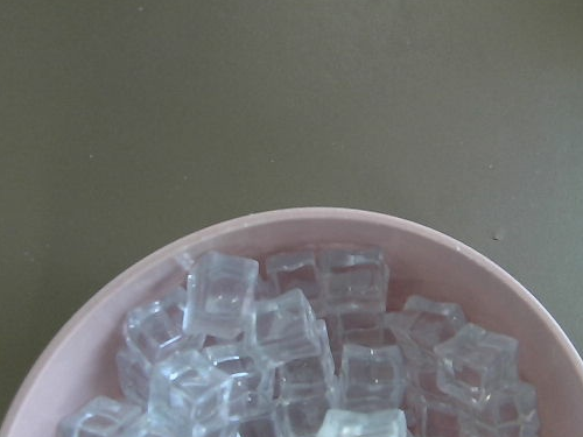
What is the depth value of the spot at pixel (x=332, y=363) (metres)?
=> Approximately 0.214 metres.
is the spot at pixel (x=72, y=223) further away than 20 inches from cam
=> No.
